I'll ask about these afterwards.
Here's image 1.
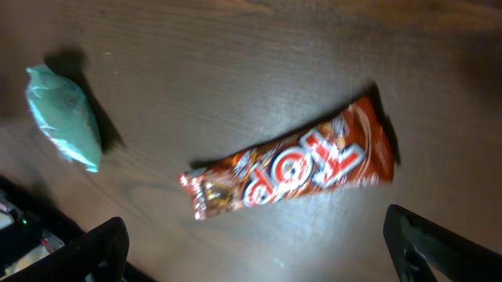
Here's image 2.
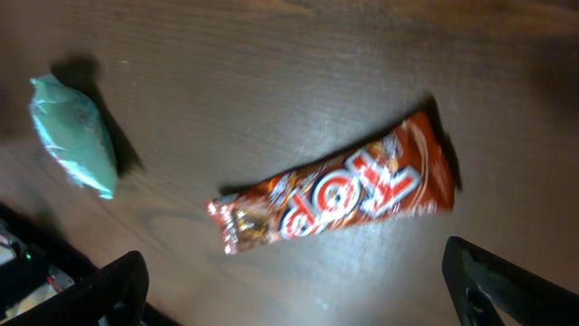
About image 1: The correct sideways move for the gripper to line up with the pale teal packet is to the left.
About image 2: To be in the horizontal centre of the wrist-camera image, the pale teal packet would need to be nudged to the right.
